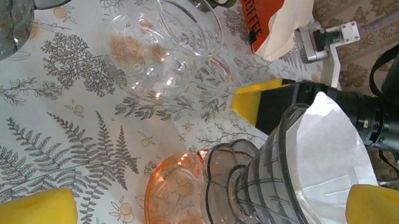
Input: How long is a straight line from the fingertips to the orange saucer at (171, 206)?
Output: Approx. 22.2 centimetres.
